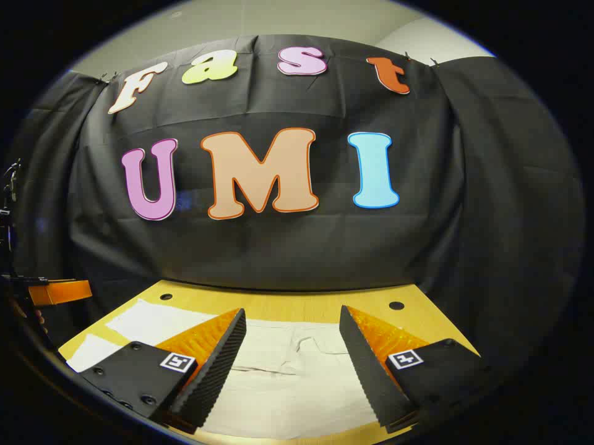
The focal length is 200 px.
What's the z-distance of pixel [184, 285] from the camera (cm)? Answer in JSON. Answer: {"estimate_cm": 65.6}
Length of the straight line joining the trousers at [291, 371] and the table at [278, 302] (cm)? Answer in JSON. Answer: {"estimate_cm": 28.6}
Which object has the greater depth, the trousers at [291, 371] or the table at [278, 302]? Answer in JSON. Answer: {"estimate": "table"}
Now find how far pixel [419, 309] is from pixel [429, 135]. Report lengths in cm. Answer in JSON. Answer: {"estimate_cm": 63.1}
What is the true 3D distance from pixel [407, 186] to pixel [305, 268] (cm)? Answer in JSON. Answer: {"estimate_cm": 42.6}
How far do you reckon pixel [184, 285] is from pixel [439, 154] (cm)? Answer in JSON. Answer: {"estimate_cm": 108.1}
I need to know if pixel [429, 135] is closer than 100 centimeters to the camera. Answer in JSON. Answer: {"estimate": true}
